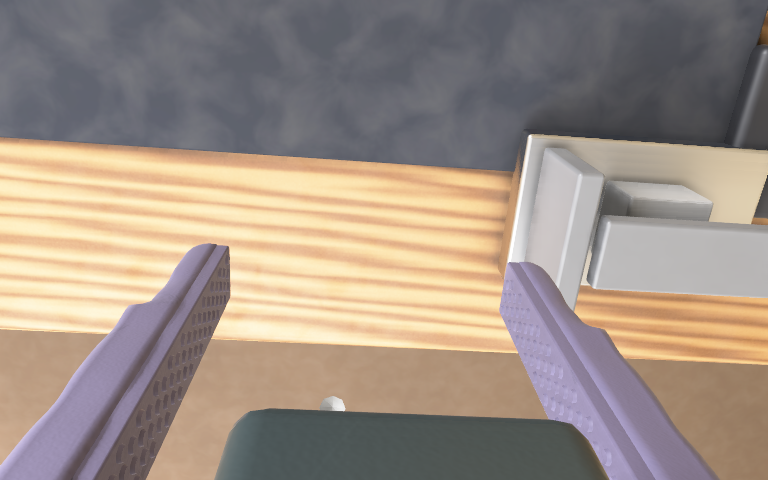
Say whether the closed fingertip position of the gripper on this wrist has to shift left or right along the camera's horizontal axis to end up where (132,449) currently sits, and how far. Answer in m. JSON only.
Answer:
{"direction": "left", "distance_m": 0.037}

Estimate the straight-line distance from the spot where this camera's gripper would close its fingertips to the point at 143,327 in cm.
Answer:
6.8

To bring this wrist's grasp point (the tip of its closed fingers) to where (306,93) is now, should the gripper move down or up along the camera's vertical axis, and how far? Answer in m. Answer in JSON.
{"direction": "up", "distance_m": 0.136}

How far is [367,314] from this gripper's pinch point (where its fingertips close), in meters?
0.407

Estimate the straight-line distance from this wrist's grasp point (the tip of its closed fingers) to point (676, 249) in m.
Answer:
0.335

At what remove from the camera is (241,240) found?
1.758 ft

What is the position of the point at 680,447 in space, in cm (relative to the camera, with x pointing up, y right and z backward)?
(-3.5, 5.0, -9.6)

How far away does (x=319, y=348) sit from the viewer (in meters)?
1.420

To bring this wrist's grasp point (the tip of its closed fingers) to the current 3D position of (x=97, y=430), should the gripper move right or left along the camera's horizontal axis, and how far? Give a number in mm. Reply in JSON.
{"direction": "left", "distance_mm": 40}

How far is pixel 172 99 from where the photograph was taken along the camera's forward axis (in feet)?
1.571

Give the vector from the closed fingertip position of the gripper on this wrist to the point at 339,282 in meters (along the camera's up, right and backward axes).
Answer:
(-0.030, -0.039, -0.388)

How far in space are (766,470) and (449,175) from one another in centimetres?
168.0

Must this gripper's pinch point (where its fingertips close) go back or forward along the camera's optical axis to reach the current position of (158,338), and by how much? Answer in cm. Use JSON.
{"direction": "back", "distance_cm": 5.3}

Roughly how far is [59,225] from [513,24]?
442 mm

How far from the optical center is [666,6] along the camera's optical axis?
1.528ft

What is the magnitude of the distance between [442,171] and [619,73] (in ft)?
0.562

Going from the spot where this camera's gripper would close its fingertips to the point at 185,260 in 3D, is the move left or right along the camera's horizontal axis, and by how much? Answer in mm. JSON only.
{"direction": "left", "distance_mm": 48}

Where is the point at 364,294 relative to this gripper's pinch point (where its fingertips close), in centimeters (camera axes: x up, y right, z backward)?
(-4.2, -1.5, -39.4)

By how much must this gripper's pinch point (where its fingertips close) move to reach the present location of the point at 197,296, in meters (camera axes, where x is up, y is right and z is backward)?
(-0.002, -0.039, 0.036)

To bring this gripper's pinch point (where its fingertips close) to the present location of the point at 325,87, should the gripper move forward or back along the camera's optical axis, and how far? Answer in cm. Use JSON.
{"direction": "forward", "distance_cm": 31.1}
